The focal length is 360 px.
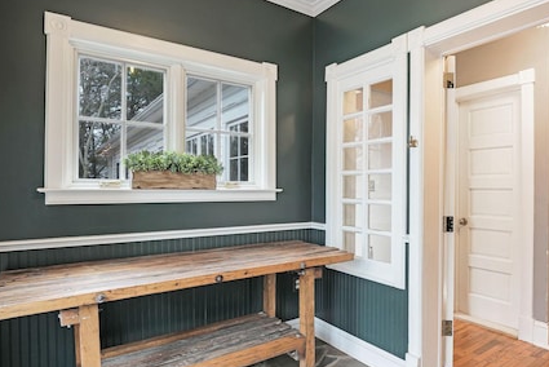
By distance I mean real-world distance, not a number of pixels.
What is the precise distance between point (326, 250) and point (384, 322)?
2.13 ft

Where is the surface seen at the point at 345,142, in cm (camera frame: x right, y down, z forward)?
(58, -32, 284)

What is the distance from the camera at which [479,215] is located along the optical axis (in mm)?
3209

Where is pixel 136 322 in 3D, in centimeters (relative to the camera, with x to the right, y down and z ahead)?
(-89, 91, 243)

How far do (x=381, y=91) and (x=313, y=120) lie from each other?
76cm

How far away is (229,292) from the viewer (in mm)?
2769

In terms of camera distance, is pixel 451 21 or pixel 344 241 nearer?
pixel 451 21

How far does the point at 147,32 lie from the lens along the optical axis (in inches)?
101

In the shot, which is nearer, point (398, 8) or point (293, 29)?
point (398, 8)

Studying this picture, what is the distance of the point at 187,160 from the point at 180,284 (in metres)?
0.98

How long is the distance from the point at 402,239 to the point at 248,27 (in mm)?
2000

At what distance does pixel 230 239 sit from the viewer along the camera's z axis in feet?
9.20

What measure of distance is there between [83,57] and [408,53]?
2061 millimetres

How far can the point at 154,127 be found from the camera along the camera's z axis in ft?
8.69

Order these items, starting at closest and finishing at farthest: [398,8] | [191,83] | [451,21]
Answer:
[451,21], [398,8], [191,83]

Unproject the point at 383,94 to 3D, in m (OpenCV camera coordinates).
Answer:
(0.79, -0.63, 2.56)

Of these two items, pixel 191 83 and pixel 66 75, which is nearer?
pixel 66 75

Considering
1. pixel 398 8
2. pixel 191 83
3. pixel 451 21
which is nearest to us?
pixel 451 21

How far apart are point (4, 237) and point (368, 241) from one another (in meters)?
2.22

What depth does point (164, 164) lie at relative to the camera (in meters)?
2.47

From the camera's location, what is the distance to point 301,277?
2314mm

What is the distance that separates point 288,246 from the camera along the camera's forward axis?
9.00 ft

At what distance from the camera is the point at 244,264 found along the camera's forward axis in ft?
6.94
